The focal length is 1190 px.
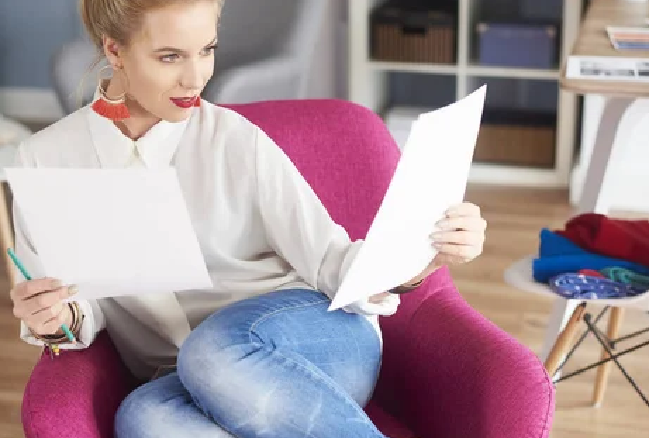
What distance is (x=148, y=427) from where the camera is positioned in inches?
62.1

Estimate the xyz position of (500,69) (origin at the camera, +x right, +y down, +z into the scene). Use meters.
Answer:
(0.56, -0.48, 3.79)

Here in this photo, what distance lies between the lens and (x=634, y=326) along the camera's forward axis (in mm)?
2905

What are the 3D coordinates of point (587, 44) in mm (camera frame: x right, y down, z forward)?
(540, -358, 2426)

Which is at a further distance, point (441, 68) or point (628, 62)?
point (441, 68)

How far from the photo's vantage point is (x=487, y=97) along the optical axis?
4228 mm

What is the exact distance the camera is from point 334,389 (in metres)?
1.60

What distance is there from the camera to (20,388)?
2.70 meters

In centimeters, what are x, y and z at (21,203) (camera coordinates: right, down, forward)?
(-37, -2, 143)

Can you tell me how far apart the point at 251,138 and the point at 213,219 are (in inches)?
5.1

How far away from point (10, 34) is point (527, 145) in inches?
81.0

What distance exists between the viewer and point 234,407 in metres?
1.57

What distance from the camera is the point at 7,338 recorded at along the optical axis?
2.94m

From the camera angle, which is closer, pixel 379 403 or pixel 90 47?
pixel 379 403

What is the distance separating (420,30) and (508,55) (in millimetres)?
299

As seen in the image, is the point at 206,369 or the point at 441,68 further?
the point at 441,68

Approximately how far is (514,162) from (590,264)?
189 centimetres

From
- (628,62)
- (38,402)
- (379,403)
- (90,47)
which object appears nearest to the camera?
(38,402)

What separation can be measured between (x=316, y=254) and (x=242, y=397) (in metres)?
0.26

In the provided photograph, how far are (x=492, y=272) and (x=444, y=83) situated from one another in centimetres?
119

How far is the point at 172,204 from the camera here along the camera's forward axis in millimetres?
1466

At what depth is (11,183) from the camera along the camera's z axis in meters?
1.41

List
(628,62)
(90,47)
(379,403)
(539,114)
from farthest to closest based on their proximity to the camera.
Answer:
(539,114) > (90,47) > (628,62) > (379,403)
